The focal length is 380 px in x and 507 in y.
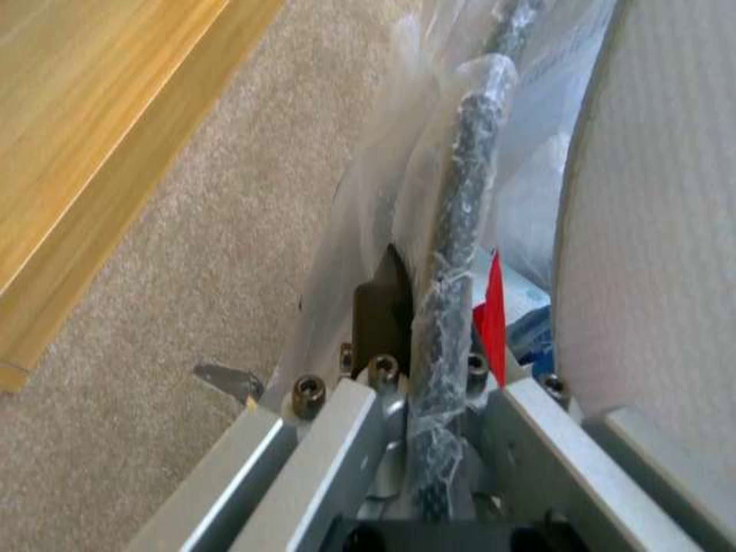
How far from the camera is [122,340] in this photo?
0.39m

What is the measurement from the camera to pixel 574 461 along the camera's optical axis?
0.07m

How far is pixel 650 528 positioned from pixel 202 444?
396mm

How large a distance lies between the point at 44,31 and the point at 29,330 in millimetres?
216

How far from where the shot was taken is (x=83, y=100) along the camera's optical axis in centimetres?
34.9

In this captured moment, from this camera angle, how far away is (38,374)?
0.36 metres

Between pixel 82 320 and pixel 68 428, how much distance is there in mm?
81

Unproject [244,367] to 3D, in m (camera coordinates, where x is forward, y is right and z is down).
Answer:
(0.410, -0.133, 0.074)

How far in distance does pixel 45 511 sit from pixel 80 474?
0.104 feet

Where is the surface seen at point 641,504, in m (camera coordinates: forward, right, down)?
(0.064, 0.048, 0.029)

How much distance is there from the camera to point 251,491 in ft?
0.25

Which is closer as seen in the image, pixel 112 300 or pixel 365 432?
pixel 365 432

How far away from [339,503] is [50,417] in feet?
1.35

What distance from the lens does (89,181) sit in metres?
0.33

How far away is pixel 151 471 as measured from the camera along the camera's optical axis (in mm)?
363

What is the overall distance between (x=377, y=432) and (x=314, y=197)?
1.360 ft

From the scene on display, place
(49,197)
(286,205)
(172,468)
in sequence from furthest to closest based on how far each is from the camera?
(286,205) > (172,468) > (49,197)

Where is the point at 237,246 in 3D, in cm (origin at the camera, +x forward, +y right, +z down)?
(44.7, -15.3, -2.9)

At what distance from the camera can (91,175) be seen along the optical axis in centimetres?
33.3

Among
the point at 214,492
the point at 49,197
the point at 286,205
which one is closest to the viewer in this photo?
the point at 214,492

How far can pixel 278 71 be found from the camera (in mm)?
529

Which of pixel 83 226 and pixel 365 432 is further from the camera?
pixel 83 226

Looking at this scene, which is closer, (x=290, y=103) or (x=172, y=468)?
(x=172, y=468)
